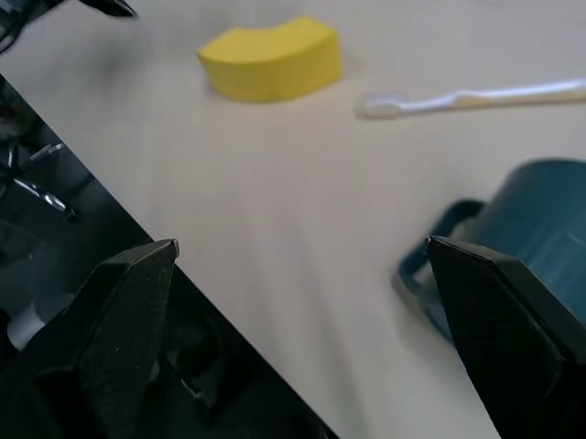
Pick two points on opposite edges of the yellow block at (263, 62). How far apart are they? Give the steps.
Actual size ≈ 12.8 cm
Edges: (206, 73), (337, 50)
Apparent size = √((337 - 206)² + (73 - 50)²) = 133 px
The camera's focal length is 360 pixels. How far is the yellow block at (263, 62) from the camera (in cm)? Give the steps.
Depth = focal length · actual size / apparent size = 360 · 12.8 / 133 = 34.6 cm
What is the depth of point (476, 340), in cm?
7.7
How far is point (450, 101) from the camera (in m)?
0.288
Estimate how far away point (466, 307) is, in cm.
8.1
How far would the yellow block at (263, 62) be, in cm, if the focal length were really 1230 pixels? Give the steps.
Depth = focal length · actual size / apparent size = 1230 · 12.8 / 133 = 118.4 cm
